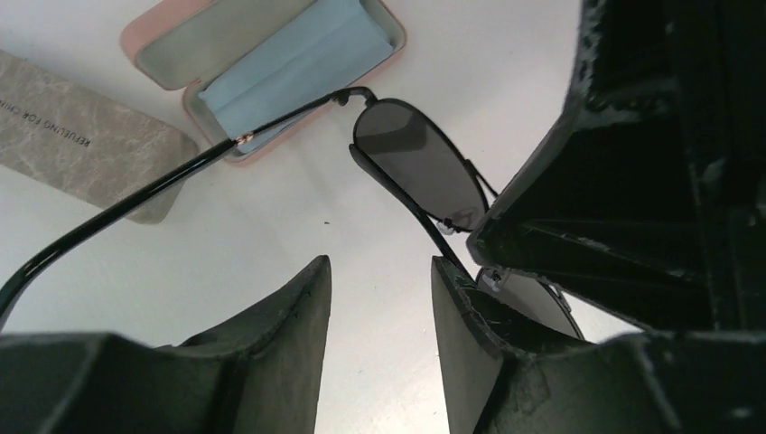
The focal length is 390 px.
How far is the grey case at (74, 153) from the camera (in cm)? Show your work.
Physical size ≈ 6.4 cm
Opposite edges: (59, 189), (101, 96)
Apparent size = √((101 − 59)² + (189 − 96)²) = 102 px
Distance from the camera = focal length × physical size ÷ apparent size = 390 × 6.4 ÷ 102 = 24.5 cm
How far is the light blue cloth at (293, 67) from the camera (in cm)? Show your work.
Physical size ≈ 5.5 cm
Opposite edges: (271, 36), (316, 98)
Apparent size = √((316 − 271)² + (98 − 36)²) = 77 px
Distance from the camera = focal length × physical size ÷ apparent size = 390 × 5.5 ÷ 77 = 27.9 cm
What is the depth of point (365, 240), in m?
0.278
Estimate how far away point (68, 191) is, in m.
0.237
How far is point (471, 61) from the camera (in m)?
0.300
